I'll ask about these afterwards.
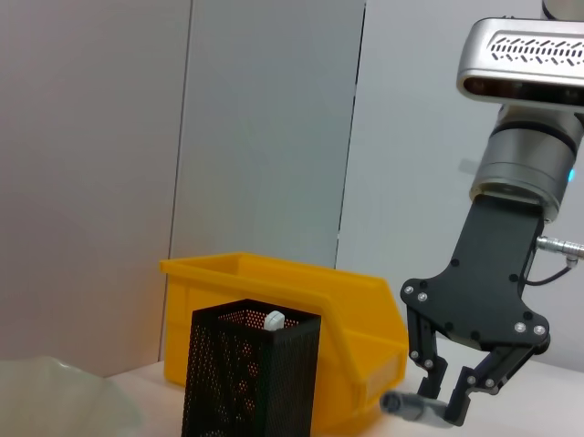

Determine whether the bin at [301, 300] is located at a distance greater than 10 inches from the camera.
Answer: yep
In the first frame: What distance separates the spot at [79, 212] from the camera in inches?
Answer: 19.6 inches
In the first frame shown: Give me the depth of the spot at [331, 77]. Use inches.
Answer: 33.8 inches
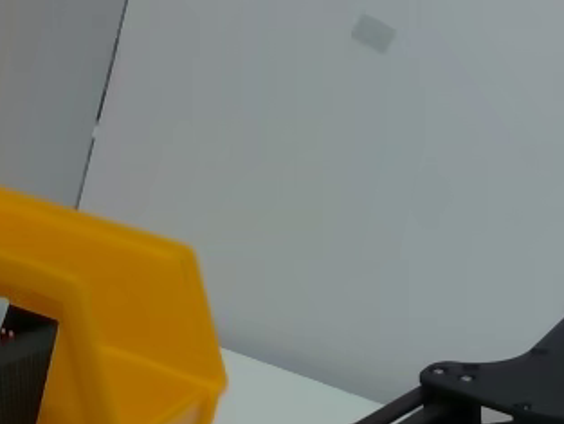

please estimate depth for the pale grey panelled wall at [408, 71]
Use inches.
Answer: 32.9 inches
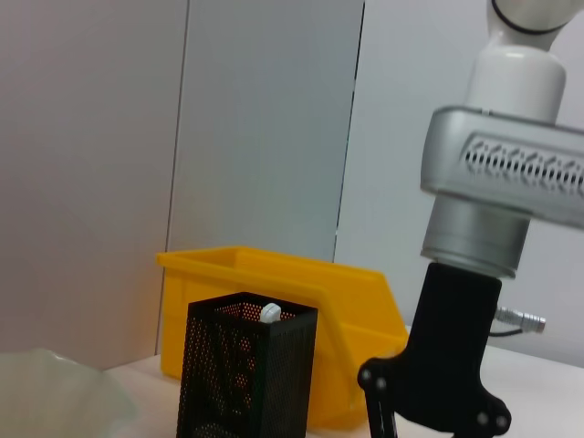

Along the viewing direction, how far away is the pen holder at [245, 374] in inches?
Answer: 14.8 inches
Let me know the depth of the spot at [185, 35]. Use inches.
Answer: 23.0 inches
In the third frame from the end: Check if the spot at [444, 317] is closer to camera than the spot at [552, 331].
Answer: yep
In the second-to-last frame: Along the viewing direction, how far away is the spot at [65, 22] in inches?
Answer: 31.2 inches
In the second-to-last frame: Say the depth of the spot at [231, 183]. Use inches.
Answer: 34.3 inches
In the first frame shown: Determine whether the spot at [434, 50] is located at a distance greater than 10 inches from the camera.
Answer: yep
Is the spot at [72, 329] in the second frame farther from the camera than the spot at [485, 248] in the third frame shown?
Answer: yep
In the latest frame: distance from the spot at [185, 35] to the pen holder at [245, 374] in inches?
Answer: 14.6 inches
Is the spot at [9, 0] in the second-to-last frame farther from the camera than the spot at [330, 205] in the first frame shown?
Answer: nope
